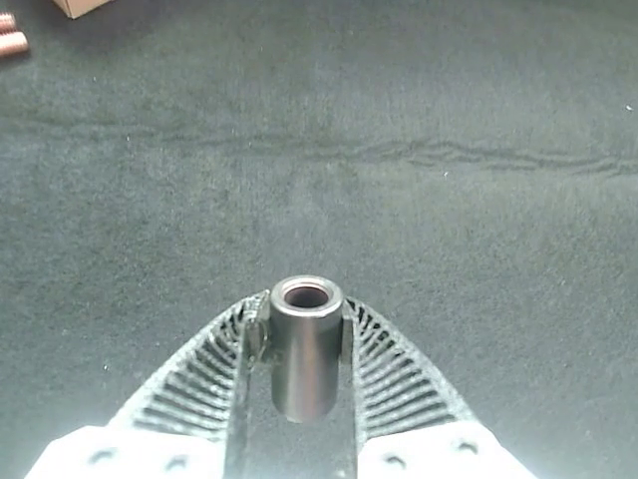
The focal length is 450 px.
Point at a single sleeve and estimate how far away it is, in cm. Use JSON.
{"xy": [304, 370], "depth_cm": 12.4}
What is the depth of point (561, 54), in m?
0.35
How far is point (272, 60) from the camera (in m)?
0.27
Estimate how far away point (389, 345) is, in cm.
10.7
